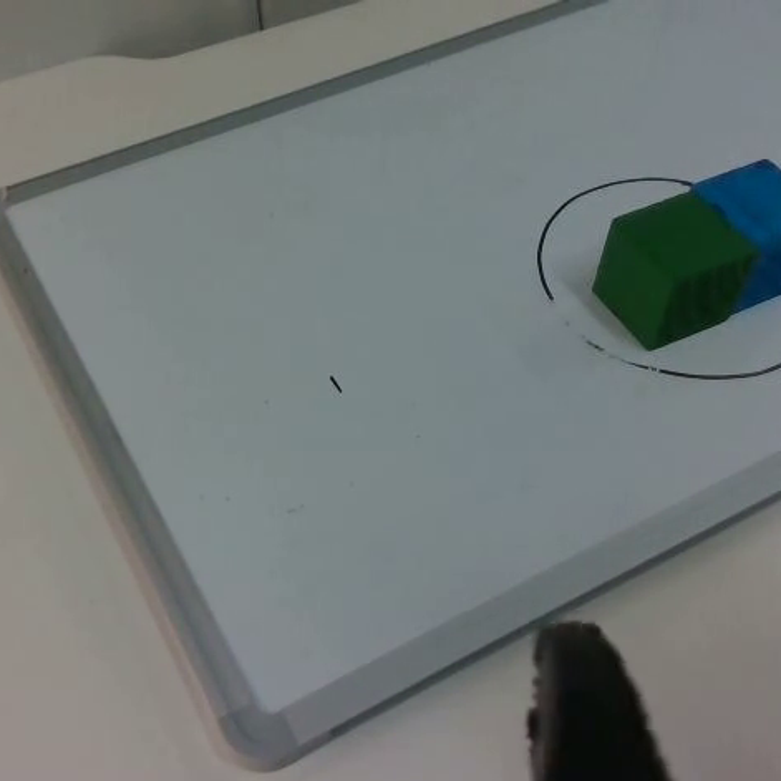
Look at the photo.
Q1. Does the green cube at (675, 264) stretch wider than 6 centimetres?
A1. Yes.

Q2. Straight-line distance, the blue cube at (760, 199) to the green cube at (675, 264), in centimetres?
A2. 6.6 centimetres.

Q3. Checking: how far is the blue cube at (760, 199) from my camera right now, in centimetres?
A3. 50.7 centimetres.

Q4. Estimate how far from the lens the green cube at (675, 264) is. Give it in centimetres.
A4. 48.2 centimetres.

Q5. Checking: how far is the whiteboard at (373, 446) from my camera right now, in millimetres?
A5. 484 millimetres.

